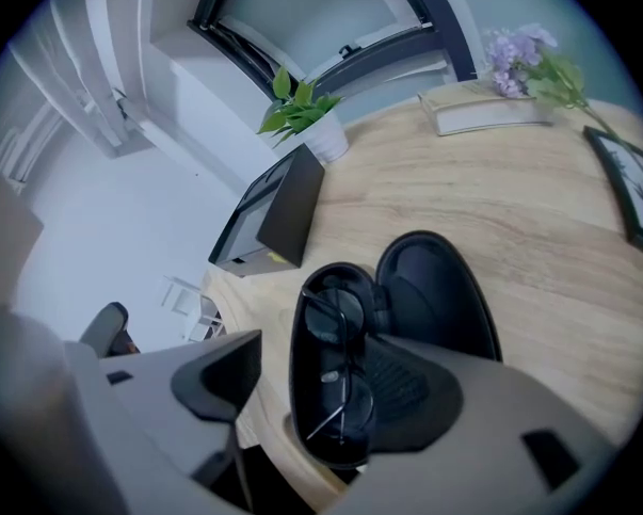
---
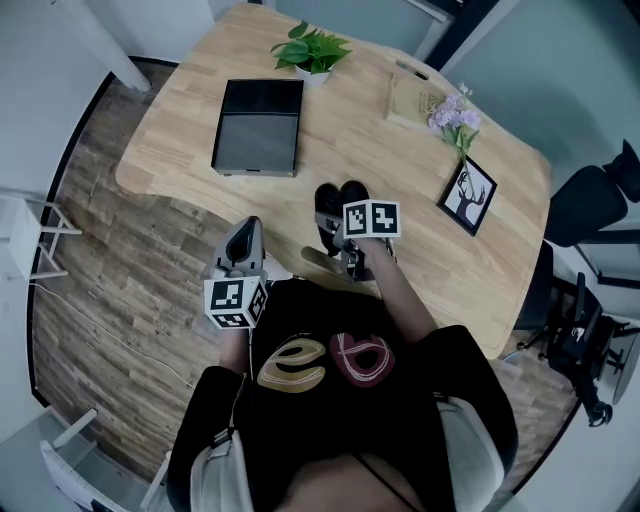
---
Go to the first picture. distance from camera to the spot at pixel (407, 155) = 8 in
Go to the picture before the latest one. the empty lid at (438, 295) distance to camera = 4 in
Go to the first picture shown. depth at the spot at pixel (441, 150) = 7 in
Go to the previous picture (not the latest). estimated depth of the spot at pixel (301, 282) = 9 in
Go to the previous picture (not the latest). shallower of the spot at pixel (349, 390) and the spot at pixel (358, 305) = the spot at pixel (349, 390)
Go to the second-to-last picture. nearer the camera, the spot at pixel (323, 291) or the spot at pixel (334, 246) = the spot at pixel (323, 291)
